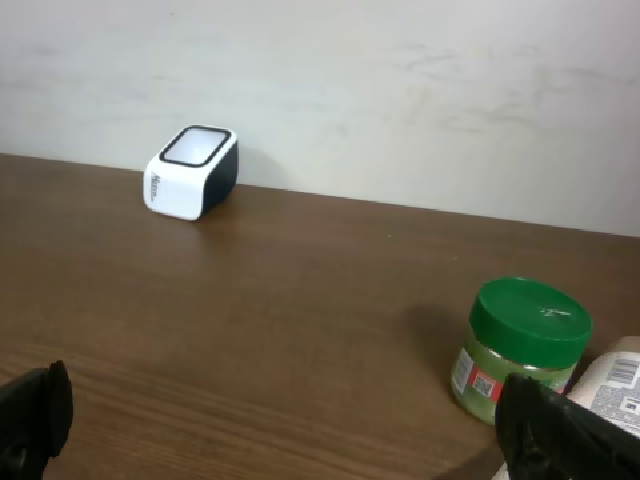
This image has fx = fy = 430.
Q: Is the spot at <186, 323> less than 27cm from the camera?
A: No
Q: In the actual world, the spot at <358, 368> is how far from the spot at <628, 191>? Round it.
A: Straight line: 45cm.
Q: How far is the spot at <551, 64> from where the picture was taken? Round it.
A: 52cm from the camera.
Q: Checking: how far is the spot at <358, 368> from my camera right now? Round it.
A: Estimated at 34cm.
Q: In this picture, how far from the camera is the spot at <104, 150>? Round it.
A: Roughly 67cm from the viewpoint.
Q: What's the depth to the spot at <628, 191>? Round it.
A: That's 58cm.
